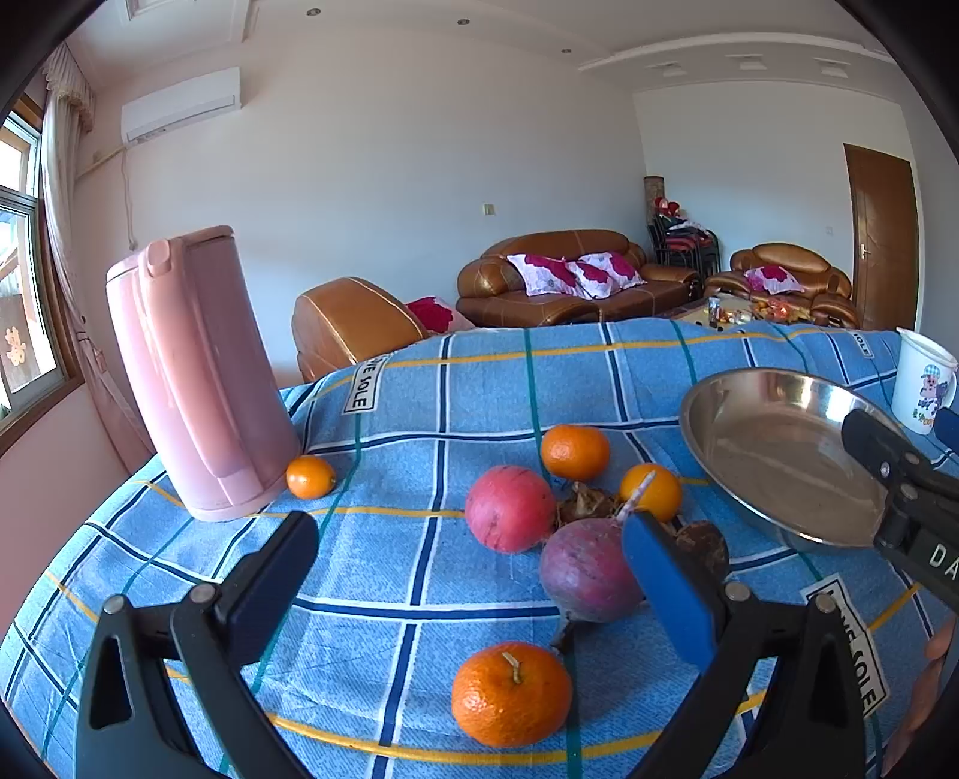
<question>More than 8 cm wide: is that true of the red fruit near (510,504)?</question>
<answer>No.</answer>
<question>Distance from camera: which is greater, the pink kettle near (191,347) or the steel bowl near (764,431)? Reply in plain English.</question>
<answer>Given the pink kettle near (191,347) and the steel bowl near (764,431), the farther one from the lens is the steel bowl.</answer>
